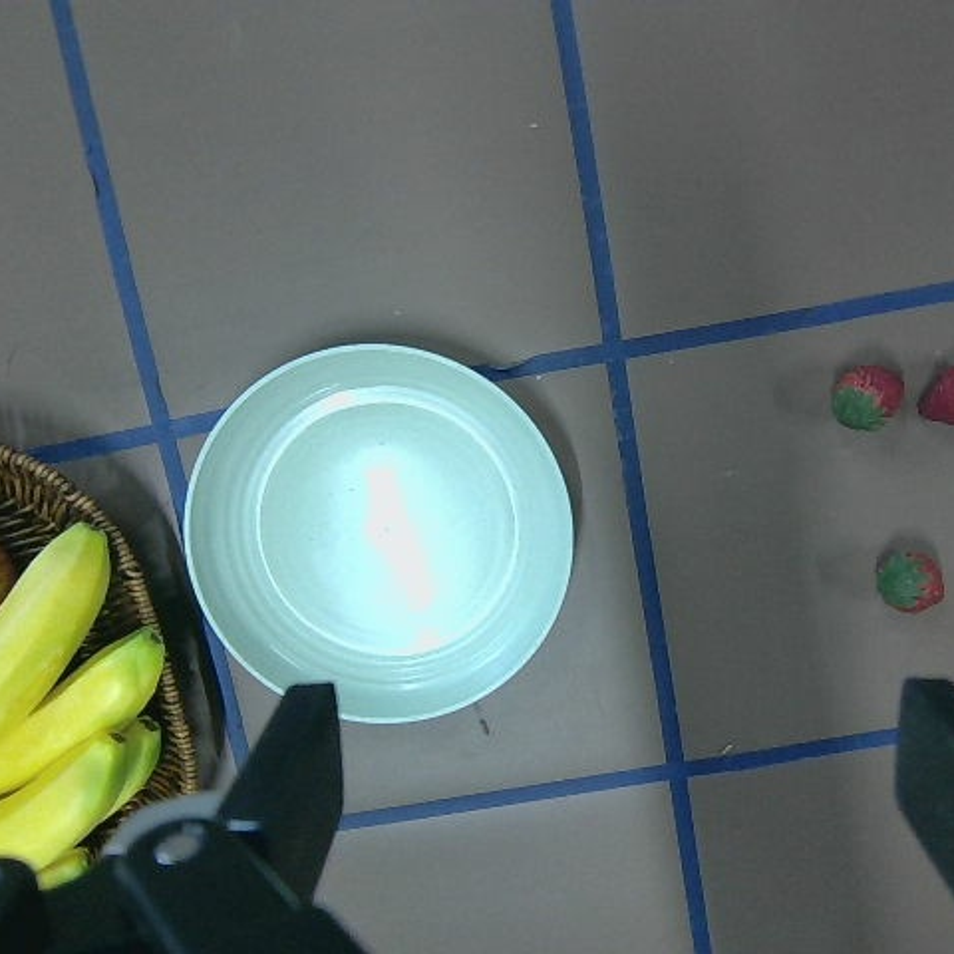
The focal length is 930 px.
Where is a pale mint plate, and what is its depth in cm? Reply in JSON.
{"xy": [378, 529], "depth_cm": 48.5}
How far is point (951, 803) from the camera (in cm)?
12.5
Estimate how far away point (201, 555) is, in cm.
47.3
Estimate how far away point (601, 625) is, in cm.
50.1
